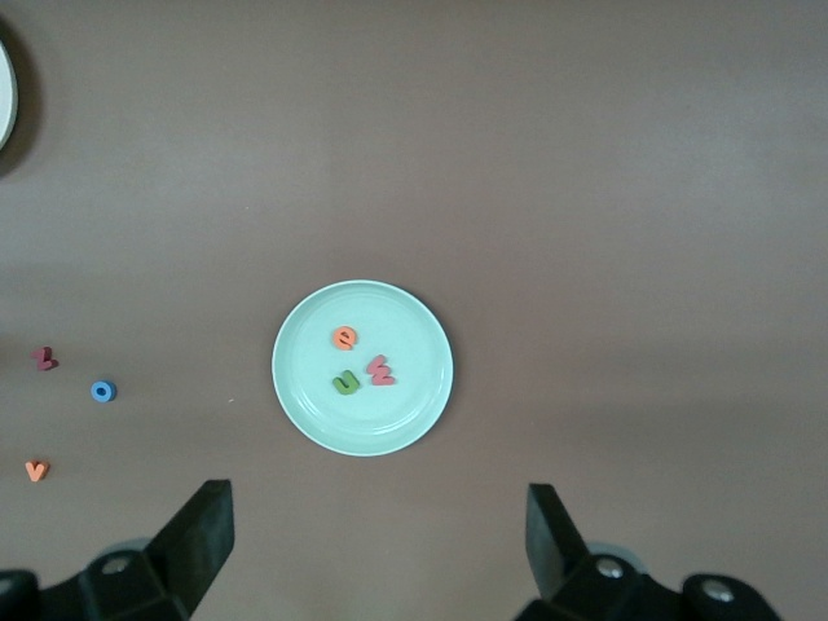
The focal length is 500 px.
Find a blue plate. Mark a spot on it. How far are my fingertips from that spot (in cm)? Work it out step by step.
Where the fingertips would meet: pixel (384, 494), depth ≈ 16.4 cm
Blue plate: pixel (369, 421), depth ≈ 57.9 cm
Ahead = object depth − fingertip depth = 57.9 − 16.4 = 41.5 cm
Right of the fingertips ≈ -4.5 cm
Down from the fingertips ≈ 6.6 cm
Straight-line distance = √(ahead² + right² + down²) = √(41.5² + (-4.5)² + 6.6²) = 42.3 cm
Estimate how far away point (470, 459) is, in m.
0.584
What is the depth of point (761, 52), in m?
0.502
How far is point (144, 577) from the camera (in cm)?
10.3
